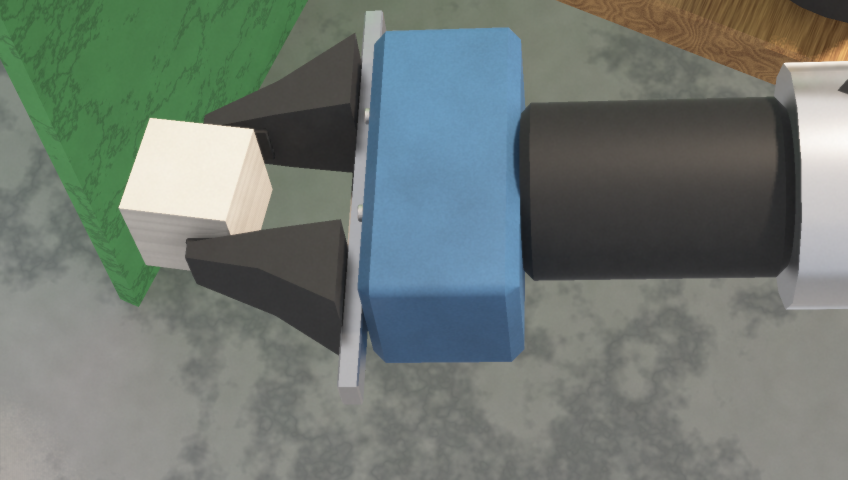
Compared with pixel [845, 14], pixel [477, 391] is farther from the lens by 31.3 inches.
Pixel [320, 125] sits 18.6 inches from the camera.
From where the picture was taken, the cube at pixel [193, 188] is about 17.9 inches away.
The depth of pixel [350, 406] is 57.3 inches.
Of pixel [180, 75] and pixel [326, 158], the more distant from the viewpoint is pixel [180, 75].
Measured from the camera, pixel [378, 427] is 57.0 inches away.
